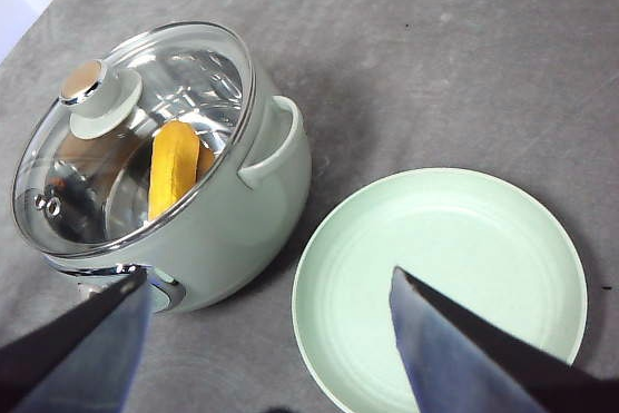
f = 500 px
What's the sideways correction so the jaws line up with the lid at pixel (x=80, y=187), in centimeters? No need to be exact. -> Looks like 17 centimeters to the left.
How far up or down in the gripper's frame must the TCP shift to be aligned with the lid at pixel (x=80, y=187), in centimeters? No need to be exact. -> In gripper coordinates, the vertical correction needed to align with the lid at pixel (x=80, y=187) is 10 centimeters down.
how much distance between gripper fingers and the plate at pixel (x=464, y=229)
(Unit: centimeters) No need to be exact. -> 29 centimeters, roughly.
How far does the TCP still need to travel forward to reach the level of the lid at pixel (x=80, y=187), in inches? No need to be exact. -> Roughly 12 inches.
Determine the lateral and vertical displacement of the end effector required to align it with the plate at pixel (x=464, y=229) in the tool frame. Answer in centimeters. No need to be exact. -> It's 15 centimeters to the right and 10 centimeters down in the gripper's frame.
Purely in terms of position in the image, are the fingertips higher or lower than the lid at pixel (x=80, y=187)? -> The fingertips are lower in the image.
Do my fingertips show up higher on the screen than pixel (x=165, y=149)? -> No.
